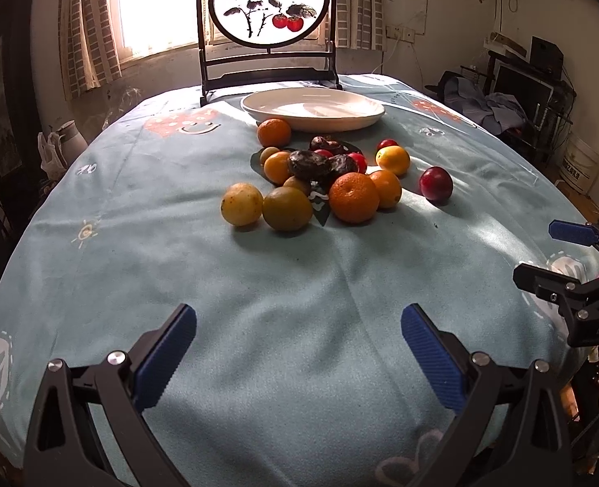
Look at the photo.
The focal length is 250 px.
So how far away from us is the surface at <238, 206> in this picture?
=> It's 20 centimeters away.
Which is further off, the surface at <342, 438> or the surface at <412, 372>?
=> It's the surface at <412, 372>.
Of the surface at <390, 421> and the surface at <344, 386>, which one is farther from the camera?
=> The surface at <344, 386>.
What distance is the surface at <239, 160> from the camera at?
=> About 31 centimeters.
